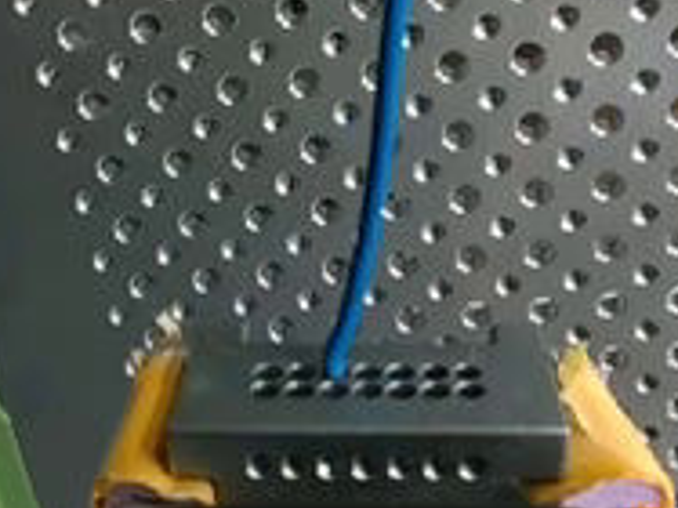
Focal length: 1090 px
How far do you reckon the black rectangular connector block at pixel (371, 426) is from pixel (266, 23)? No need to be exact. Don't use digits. One hundred ninety-five millimetres
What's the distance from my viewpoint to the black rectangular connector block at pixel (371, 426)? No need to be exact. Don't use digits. One hundred eleven millimetres
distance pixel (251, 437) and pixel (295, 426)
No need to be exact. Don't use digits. Five millimetres
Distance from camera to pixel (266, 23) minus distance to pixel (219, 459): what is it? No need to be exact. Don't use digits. One hundred seventy-six millimetres
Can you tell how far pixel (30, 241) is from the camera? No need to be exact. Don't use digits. Three hundred twenty-nine millimetres
